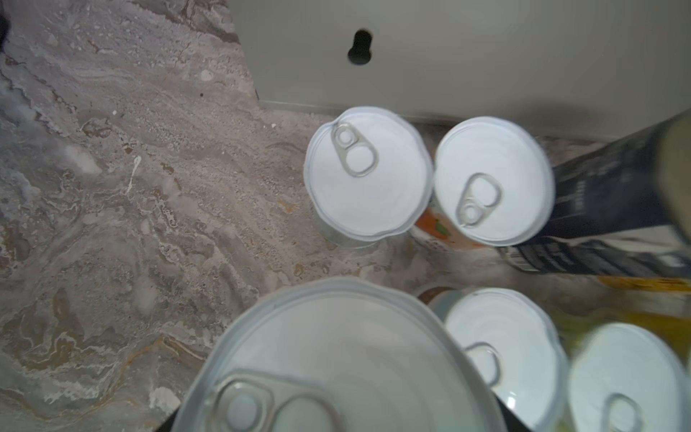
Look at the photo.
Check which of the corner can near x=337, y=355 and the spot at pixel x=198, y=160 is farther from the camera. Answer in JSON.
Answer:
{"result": "spot at pixel x=198, y=160"}
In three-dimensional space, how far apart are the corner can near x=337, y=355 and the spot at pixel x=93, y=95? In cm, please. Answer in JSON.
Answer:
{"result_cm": 26.9}
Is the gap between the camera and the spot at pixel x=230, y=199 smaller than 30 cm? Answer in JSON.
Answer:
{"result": true}
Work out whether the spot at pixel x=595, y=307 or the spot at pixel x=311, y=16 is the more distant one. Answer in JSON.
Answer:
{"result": "spot at pixel x=595, y=307"}
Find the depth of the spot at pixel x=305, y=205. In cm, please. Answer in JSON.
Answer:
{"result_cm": 19.6}
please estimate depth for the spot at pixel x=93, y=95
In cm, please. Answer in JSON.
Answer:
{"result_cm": 19.6}
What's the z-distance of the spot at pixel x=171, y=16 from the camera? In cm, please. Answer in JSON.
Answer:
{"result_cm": 21.3}
